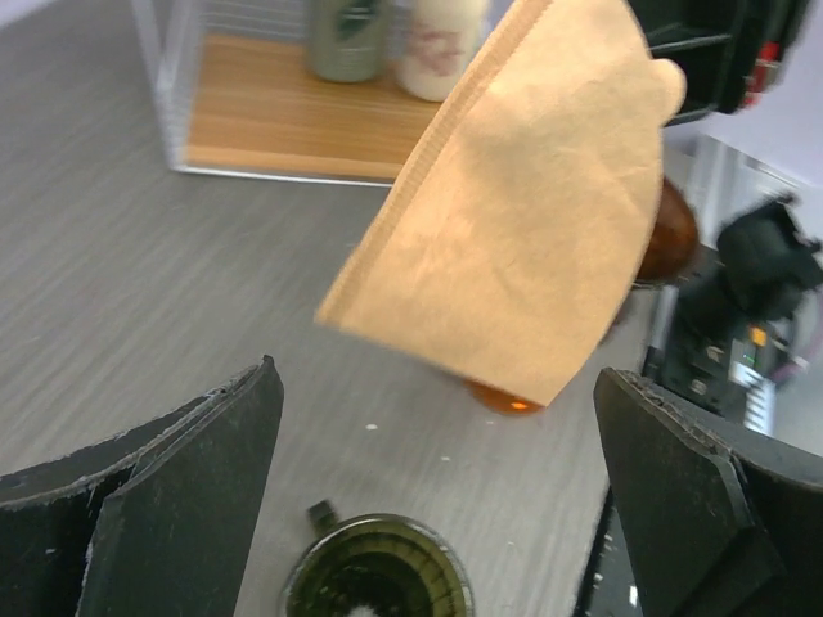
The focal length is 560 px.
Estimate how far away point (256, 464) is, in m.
0.128
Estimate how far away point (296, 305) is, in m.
0.469
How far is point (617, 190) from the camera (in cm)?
17.4
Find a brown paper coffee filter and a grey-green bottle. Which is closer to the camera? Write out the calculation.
Brown paper coffee filter: at (485, 279), depth ≈ 17.3 cm
Grey-green bottle: at (359, 57), depth ≈ 57.5 cm
Comparison: 17.3 < 57.5
Closer to the camera: brown paper coffee filter
